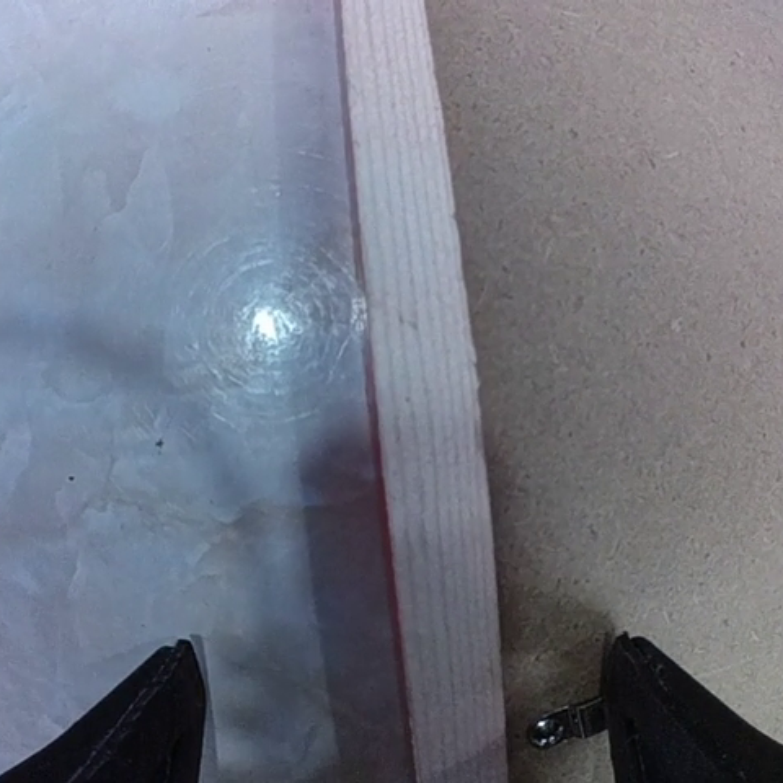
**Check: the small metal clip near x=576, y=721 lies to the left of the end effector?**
nope

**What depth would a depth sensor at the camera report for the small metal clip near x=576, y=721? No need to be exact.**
I'd say 0.10 metres.

